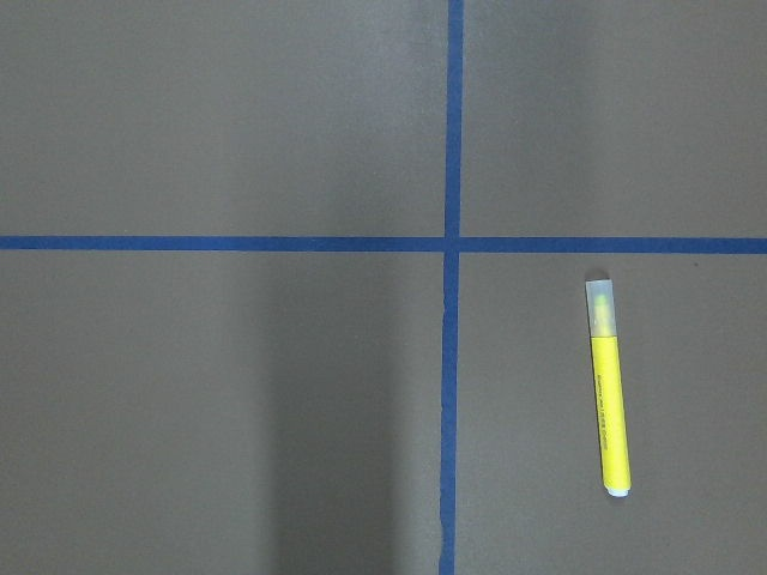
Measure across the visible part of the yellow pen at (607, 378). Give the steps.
Real span ≈ 13.3 cm
Endpoints: (598, 280), (618, 496)
Span in the image = √((618 - 598)² + (496 - 280)²) = 217 px
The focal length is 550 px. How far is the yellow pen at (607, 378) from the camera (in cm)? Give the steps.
Distance from the camera = focal length × real span / span in the image = 550 × 13.3 / 217 = 33.7 cm
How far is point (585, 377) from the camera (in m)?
0.356
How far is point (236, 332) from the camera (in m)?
0.384
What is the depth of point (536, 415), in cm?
35.9
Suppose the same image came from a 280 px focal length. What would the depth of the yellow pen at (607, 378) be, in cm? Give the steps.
Distance from the camera = focal length × real span / span in the image = 280 × 13.3 / 217 = 17.2 cm
